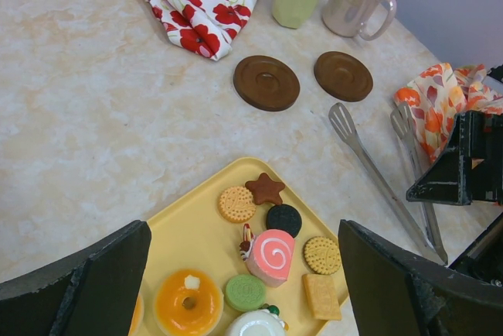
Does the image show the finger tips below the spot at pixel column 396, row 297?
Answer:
No
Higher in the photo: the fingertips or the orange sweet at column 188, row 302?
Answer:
The fingertips
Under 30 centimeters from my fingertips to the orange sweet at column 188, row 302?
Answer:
Yes
